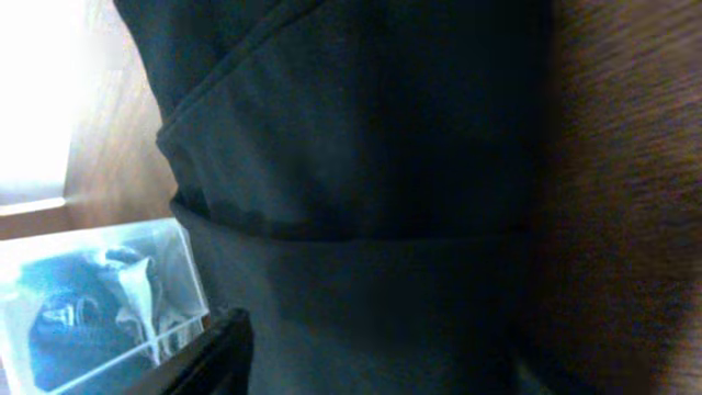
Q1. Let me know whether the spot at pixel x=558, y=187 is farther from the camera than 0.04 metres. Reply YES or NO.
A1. YES

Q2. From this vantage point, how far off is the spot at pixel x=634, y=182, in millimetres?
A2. 70 millimetres

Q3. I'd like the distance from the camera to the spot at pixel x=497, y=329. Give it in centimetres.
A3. 7.5 centimetres

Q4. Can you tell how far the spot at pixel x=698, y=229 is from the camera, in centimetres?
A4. 6.5 centimetres

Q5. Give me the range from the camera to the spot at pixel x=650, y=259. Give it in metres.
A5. 0.070 metres

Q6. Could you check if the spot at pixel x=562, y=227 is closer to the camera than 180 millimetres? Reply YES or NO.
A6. YES

